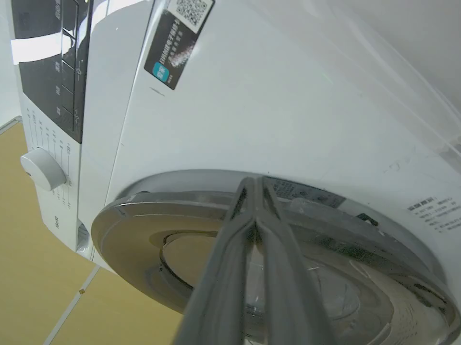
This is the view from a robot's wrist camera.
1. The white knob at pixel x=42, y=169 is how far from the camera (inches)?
about 12.6 inches
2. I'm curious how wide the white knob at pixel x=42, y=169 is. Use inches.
about 1.6 inches
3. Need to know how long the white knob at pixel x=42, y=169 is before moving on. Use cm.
about 6.3 centimeters
